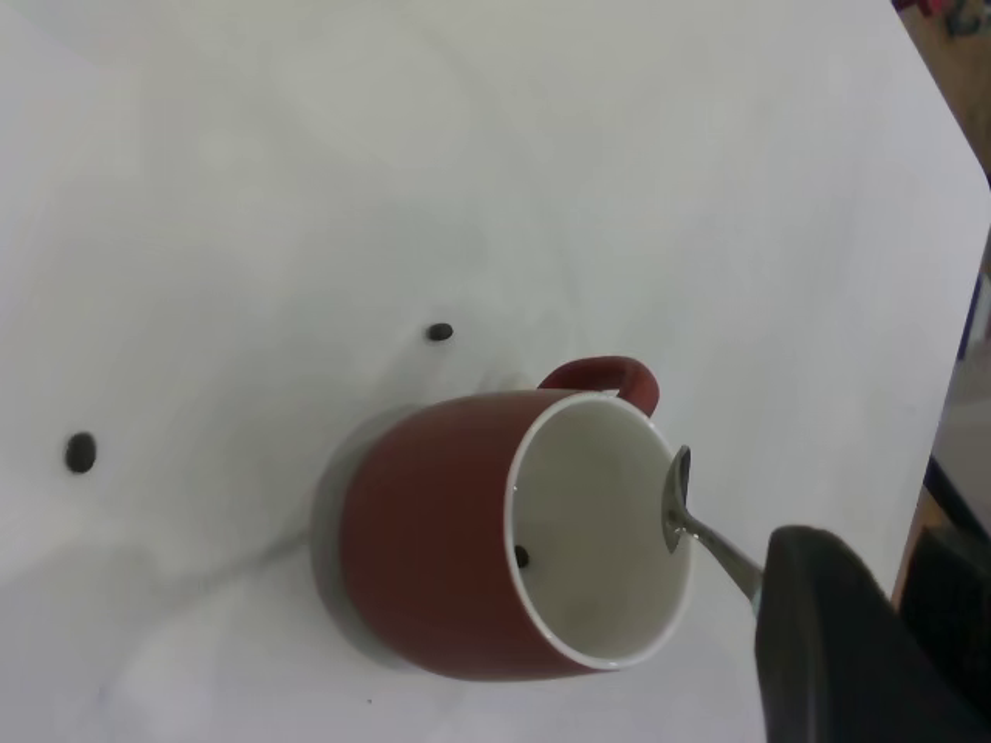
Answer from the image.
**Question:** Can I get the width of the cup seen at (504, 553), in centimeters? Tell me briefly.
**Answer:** The cup seen at (504, 553) measures 10.3 cm across.

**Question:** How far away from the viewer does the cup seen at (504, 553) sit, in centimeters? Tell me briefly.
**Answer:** The depth of the cup seen at (504, 553) is 24.6 cm.

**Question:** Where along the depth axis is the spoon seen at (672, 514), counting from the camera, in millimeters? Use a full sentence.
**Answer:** The distance from the camera to the spoon seen at (672, 514) is 289 mm.

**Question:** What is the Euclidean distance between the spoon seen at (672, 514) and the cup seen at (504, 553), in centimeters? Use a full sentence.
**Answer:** The vector from the spoon seen at (672, 514) to the cup seen at (504, 553) has a length of 6.8 cm.

